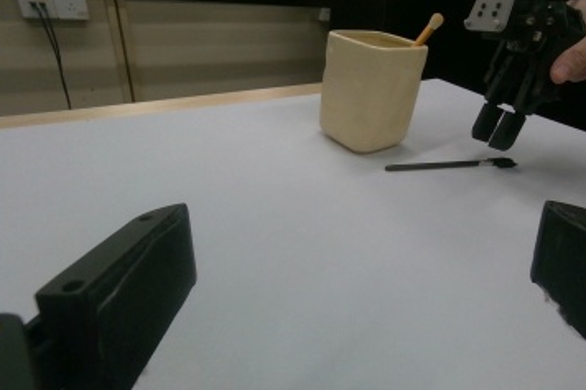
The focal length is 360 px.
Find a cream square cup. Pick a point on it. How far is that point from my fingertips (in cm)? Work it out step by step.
Where the fingertips would meet: at (358, 216), depth ≈ 11.4 cm
Cream square cup: at (374, 63), depth ≈ 32.8 cm
Forward = object depth − fingertip depth = 32.8 − 11.4 = 21.4 cm
Right of the fingertips ≈ 3.3 cm
Down from the fingertips ≈ -12.6 cm
Straight-line distance = √(forward² + right² + down²) = √(21.4² + 3.3² + (-12.6)²) = 25.1 cm
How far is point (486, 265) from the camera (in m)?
0.257
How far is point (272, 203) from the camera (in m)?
0.290
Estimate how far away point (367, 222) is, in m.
0.283
